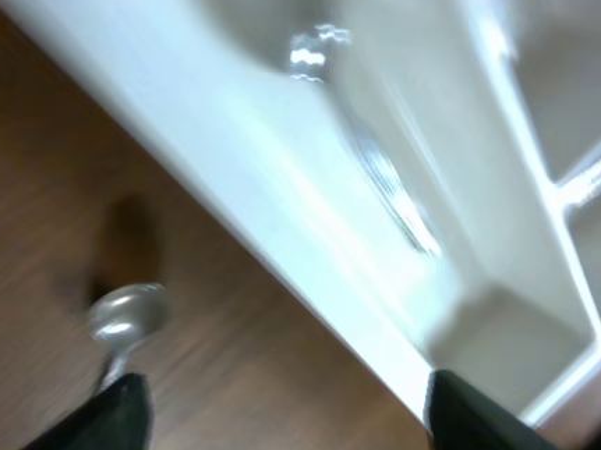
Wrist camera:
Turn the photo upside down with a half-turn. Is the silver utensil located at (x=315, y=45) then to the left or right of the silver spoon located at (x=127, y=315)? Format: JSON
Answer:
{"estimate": "left"}
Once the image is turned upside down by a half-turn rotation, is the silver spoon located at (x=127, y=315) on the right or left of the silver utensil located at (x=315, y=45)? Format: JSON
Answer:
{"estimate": "right"}
